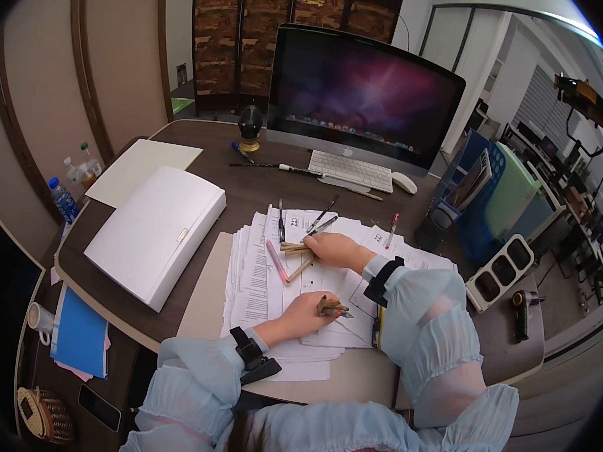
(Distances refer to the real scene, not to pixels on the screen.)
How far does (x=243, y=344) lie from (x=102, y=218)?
1.599 feet

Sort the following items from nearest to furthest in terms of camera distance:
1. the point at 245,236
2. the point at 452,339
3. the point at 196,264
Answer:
the point at 452,339 → the point at 196,264 → the point at 245,236

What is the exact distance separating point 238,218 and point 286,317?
0.28 meters

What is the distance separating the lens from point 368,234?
58.3 centimetres

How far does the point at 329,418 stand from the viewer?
0.746 ft

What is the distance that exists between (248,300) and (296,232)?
204 mm

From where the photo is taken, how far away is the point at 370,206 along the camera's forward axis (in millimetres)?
654

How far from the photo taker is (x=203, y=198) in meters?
0.48

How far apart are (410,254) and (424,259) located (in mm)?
45

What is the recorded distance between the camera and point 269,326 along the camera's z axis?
0.35 metres

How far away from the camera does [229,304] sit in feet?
1.38

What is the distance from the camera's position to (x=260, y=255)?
0.50 meters

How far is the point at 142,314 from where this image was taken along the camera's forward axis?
372 mm

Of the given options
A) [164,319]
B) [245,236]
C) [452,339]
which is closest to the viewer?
[452,339]

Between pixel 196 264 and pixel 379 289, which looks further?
pixel 196 264

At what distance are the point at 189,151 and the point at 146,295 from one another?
0.50 metres

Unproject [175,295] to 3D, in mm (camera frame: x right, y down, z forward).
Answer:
(-256, 142, 407)

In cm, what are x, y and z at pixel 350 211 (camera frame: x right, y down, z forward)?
(13.4, -4.0, 62.8)

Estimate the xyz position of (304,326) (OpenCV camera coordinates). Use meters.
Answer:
(0.006, 0.169, 0.364)

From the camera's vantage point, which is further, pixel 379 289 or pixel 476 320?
pixel 476 320

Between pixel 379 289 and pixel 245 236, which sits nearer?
pixel 379 289

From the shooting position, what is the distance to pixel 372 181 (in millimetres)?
714

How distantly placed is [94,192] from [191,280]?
48.4 centimetres
